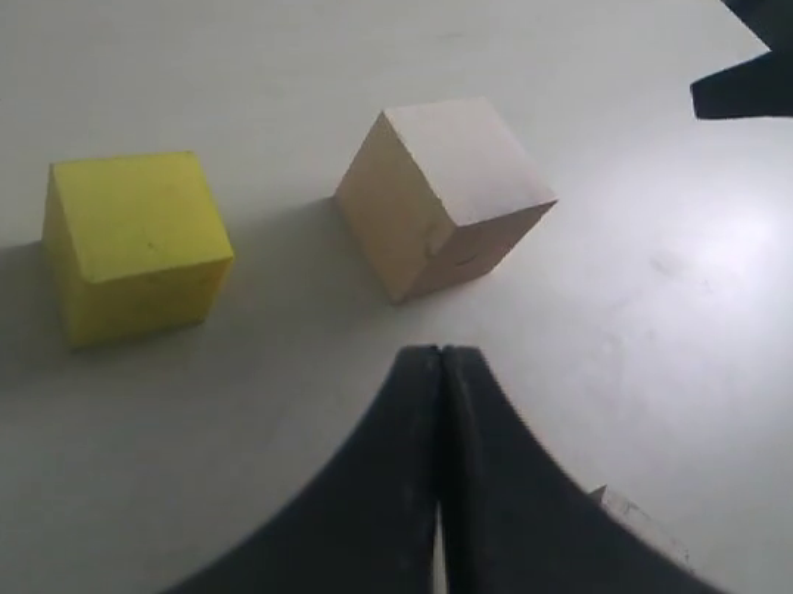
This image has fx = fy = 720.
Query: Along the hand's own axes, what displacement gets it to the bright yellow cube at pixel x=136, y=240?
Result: You'd move 12.7 centimeters to the left, 4.7 centimeters down and 17.7 centimeters forward.
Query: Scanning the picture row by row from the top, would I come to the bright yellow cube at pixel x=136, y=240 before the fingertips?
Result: Yes.
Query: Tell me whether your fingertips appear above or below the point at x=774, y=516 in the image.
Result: The fingertips appear above the point at x=774, y=516 in the image.
